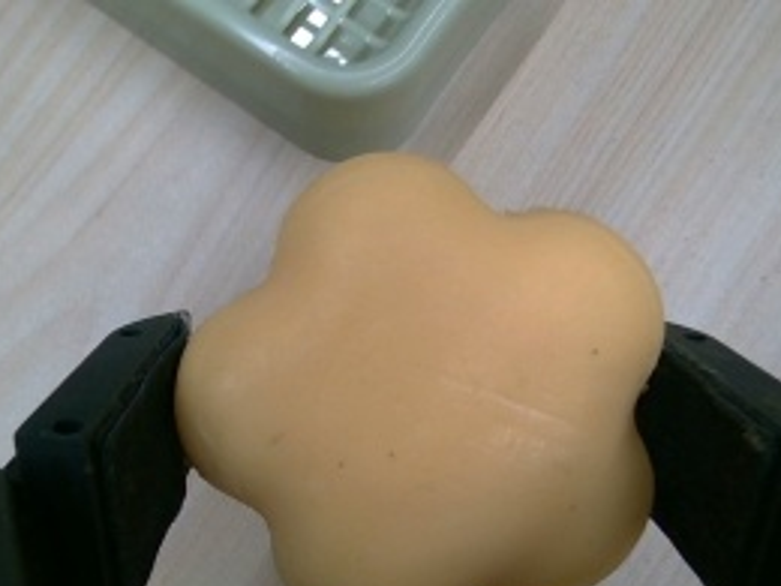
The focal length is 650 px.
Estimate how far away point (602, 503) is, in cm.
8.1
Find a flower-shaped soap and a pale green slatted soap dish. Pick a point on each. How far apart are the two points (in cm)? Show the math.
Flower-shaped soap: at (410, 383), depth ≈ 7.9 cm
Pale green slatted soap dish: at (334, 67), depth ≈ 13.7 cm
Difference across the image ≈ 6.6 cm
Depth difference = 13.7 − 7.9 = 5.8 cm
Straight-line distance = √(difference across the image² + depth difference²) = √(6.6² + 5.8²) = 8.8 cm
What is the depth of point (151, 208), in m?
0.166
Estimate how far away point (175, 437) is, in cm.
8.8
